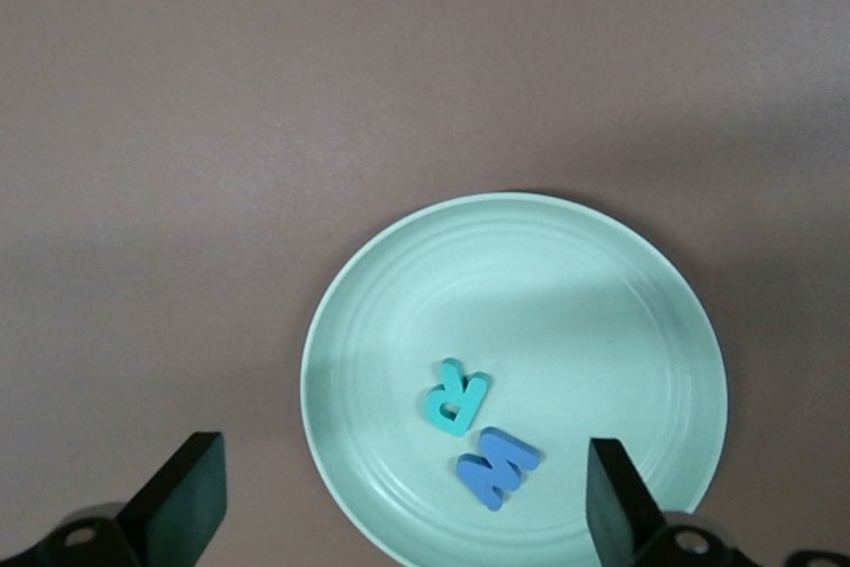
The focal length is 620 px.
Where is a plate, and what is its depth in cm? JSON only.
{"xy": [531, 291], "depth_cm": 30.0}
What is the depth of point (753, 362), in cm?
29.9
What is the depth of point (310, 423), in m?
0.305
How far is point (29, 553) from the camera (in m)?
0.105
